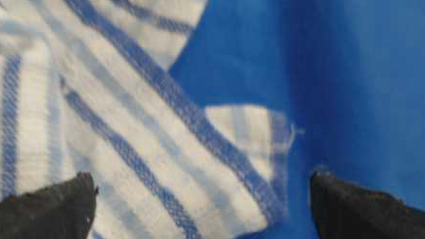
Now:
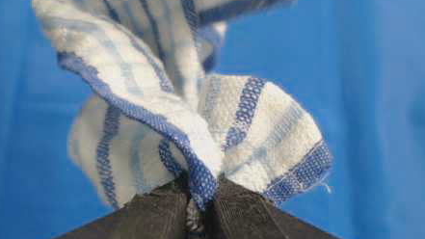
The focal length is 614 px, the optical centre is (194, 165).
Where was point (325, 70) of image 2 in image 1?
out of view
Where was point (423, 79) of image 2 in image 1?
out of view
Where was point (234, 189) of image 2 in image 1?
moved
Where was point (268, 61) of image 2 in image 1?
out of view
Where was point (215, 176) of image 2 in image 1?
moved
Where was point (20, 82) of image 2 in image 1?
out of view
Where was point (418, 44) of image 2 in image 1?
out of view
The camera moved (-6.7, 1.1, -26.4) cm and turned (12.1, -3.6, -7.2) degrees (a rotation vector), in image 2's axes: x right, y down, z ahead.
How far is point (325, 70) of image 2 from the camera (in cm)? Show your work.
Match in image 1: out of view, so can't triangulate
Depth ≈ 54.6 cm
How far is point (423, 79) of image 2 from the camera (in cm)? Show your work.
Match in image 1: out of view, so can't triangulate
Depth ≈ 54.0 cm
